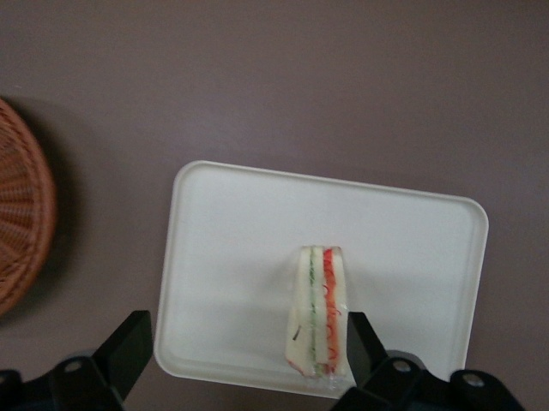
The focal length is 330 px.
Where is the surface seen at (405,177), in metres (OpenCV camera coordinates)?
(0.155, -0.039, 0.401)

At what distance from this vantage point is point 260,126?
0.401 metres

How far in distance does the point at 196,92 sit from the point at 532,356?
522 millimetres

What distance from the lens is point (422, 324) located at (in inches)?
16.01

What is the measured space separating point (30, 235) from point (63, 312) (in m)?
0.102

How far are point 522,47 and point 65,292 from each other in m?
0.628

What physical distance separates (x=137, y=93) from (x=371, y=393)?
16.30 inches

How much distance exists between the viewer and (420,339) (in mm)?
407

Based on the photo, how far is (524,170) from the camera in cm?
40.0

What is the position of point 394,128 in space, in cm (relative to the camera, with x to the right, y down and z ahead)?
(14.1, -9.9, 40.0)

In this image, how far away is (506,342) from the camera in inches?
16.03

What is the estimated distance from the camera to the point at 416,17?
0.395 metres

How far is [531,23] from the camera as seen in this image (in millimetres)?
394

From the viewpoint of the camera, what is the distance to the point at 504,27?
15.54 inches

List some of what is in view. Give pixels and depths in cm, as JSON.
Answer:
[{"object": "sandwich", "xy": [322, 312], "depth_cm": 36.4}, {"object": "tray", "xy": [223, 223], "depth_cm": 40.4}]
